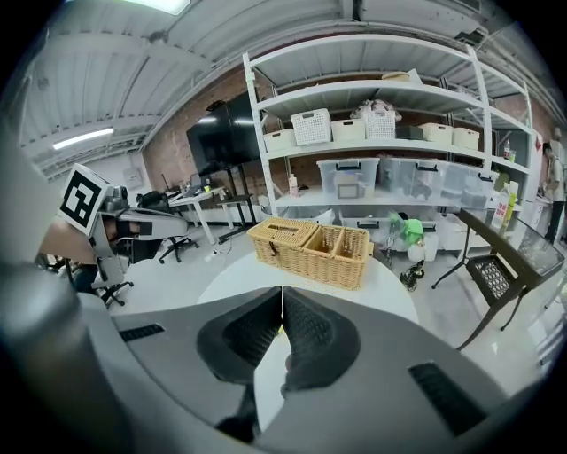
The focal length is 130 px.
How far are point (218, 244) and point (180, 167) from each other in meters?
2.03

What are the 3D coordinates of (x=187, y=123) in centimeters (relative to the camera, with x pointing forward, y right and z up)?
(179.7, -178.1, 187.8)

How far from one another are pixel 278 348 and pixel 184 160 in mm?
3235

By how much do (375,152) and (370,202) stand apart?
754mm

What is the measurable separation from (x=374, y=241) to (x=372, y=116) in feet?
3.15

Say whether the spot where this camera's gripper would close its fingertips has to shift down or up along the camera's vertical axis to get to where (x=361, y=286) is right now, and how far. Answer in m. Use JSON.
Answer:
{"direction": "down", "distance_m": 0.085}

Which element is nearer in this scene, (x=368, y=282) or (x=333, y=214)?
(x=368, y=282)

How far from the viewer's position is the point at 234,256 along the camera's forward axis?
156.9 centimetres

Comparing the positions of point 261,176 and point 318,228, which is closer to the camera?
point 318,228

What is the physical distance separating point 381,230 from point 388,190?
1.222 ft

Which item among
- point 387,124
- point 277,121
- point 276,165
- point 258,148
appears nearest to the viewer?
point 387,124

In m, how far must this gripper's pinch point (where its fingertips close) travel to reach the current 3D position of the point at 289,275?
0.25

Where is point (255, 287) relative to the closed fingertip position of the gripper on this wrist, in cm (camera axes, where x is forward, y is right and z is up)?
(20.9, -6.4, -10.3)

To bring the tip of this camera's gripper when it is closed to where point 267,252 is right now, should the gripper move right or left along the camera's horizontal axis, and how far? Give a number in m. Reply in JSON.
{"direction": "left", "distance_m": 0.040}

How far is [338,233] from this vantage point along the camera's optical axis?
0.35 meters

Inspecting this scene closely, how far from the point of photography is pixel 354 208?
1.09 m

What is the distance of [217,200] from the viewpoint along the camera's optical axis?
7.060 feet

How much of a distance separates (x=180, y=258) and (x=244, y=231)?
3.583 feet

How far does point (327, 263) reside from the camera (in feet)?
0.88

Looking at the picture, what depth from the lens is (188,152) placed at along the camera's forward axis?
2074 millimetres

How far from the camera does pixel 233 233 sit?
1.96 meters

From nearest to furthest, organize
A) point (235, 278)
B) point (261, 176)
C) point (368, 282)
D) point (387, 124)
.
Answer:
point (368, 282)
point (235, 278)
point (387, 124)
point (261, 176)

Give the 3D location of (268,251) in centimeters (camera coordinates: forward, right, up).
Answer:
(35.8, -4.1, -7.0)

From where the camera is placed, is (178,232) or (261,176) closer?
(178,232)

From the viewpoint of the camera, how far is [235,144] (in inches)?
49.89

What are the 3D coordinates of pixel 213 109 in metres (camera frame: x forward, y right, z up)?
(1.188, -0.843, 1.380)

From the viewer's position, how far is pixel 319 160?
1.46 metres
